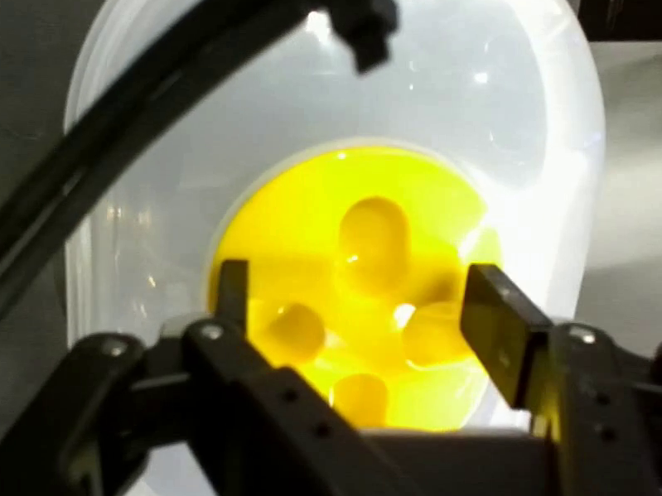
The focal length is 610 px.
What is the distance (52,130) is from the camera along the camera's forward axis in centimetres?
24.5

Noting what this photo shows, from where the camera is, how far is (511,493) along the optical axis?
0.089 metres

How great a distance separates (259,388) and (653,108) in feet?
4.629

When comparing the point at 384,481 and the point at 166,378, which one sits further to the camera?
the point at 166,378

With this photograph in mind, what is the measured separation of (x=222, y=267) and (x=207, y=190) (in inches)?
1.60

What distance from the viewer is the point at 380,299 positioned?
0.178 m

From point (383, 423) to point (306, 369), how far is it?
0.095 ft

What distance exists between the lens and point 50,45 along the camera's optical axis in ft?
0.782

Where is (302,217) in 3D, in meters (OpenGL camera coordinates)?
(-0.008, 0.009, -0.168)

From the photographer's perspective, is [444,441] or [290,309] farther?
[290,309]

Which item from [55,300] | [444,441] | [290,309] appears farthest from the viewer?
[55,300]

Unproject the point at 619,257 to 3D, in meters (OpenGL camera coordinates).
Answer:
(0.617, -0.020, -1.409)

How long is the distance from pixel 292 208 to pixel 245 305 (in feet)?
0.133

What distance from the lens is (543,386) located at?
0.131 m

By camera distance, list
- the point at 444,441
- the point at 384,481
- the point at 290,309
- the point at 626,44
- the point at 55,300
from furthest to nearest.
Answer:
the point at 626,44 > the point at 55,300 > the point at 290,309 > the point at 444,441 > the point at 384,481

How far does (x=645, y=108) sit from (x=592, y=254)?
1.032 feet

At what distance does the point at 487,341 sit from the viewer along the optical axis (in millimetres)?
160

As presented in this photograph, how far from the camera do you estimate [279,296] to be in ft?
0.563

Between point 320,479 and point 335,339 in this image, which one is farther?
point 335,339

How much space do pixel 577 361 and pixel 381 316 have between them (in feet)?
0.221

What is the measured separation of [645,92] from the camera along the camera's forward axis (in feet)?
4.252

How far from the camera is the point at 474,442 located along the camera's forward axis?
0.099m

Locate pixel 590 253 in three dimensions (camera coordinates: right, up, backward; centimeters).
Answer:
(55.2, -1.1, -139.5)
